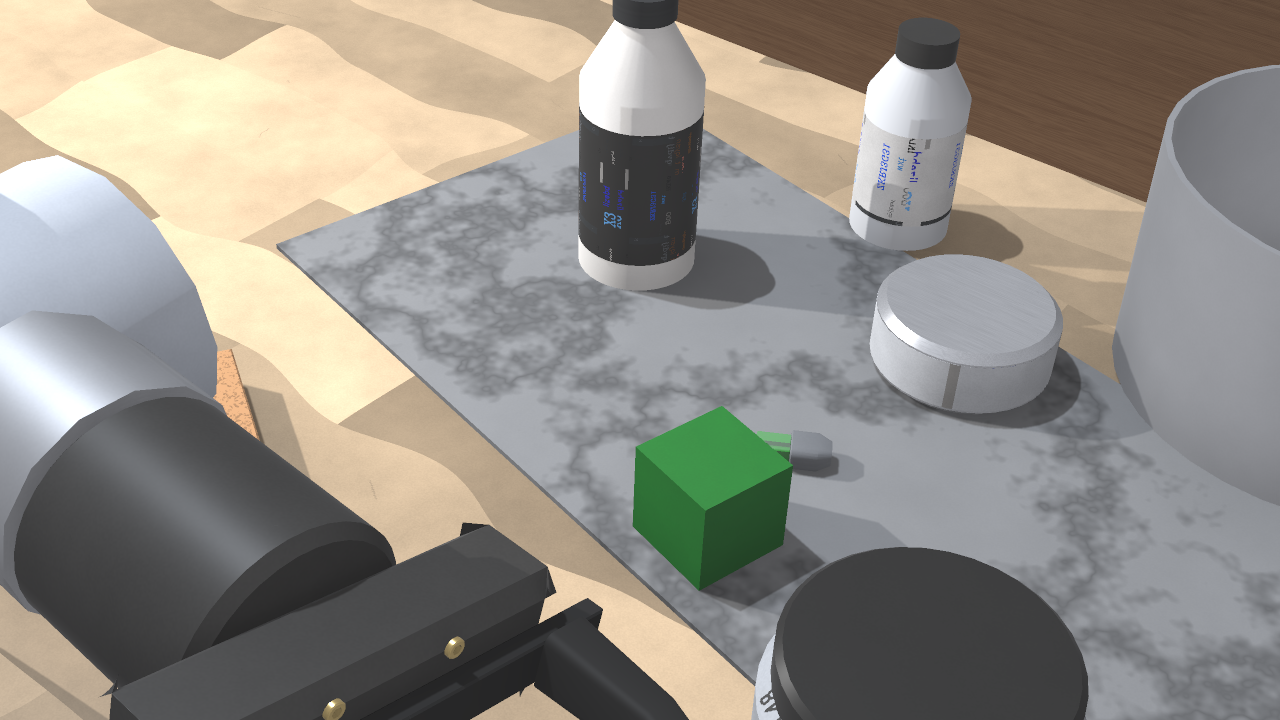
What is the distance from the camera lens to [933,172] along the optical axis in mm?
759

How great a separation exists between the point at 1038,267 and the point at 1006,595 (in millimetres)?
406

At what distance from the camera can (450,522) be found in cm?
62.4

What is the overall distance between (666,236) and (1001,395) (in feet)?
0.58

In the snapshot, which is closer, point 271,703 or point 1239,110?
point 271,703

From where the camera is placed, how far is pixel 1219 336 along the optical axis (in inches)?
24.63

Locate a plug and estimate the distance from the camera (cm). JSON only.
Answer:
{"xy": [801, 448], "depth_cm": 64.6}

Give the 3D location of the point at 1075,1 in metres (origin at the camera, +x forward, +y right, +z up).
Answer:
(3.244, 0.936, 0.770)

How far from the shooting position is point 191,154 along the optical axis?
845 mm

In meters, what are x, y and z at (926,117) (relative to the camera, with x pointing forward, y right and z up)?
(0.739, 0.140, 0.119)

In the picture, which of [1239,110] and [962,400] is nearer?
[962,400]

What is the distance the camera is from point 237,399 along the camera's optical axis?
0.65 m

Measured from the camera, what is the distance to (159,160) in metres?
0.84

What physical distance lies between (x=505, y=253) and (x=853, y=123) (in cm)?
24.6

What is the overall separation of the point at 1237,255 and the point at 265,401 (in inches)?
16.51

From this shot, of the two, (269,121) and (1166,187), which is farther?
(269,121)

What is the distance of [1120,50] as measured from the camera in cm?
306.8

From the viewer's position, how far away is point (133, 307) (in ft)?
1.28
